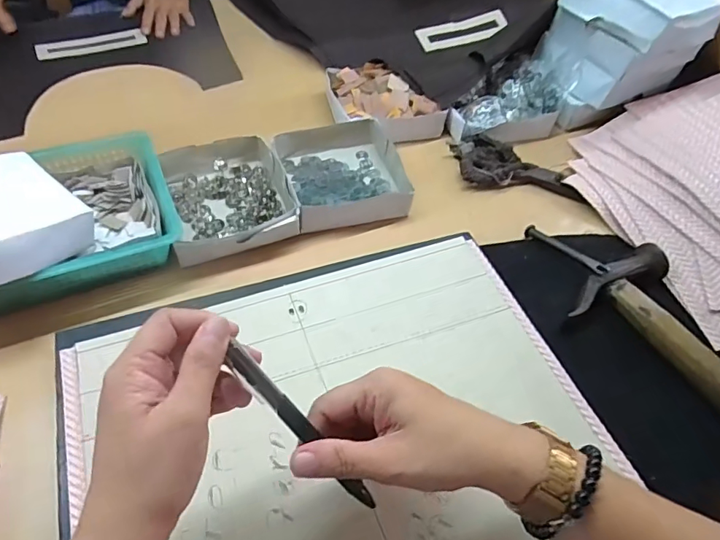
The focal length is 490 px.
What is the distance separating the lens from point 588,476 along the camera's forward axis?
0.277 meters

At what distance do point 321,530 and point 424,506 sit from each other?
7.4 cm

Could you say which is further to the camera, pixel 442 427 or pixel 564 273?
pixel 564 273

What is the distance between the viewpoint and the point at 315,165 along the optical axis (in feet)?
1.963

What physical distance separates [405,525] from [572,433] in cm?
15.3

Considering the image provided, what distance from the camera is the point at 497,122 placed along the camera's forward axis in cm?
61.9

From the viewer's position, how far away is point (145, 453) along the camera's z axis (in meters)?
0.223

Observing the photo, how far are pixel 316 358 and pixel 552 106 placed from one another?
1.504 ft

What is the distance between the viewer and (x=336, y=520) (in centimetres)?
33.8

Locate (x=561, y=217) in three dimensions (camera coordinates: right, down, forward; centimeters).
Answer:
(22.6, -5.9, 58.1)

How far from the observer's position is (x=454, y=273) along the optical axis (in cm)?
48.0

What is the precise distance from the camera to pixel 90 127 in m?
0.615

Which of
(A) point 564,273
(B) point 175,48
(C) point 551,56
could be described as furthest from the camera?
(B) point 175,48

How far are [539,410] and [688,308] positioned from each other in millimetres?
216

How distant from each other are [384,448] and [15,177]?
0.409m

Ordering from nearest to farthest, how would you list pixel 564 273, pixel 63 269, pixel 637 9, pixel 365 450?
pixel 365 450
pixel 63 269
pixel 564 273
pixel 637 9

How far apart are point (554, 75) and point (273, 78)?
0.377m

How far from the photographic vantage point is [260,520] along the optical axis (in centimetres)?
33.4

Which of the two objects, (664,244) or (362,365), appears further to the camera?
(664,244)

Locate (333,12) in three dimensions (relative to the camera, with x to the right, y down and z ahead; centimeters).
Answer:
(-4.5, -41.2, 78.7)

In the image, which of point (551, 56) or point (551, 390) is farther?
point (551, 56)

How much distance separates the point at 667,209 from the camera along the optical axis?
560mm

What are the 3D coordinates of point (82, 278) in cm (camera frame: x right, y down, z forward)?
(-25.4, 0.8, 43.3)
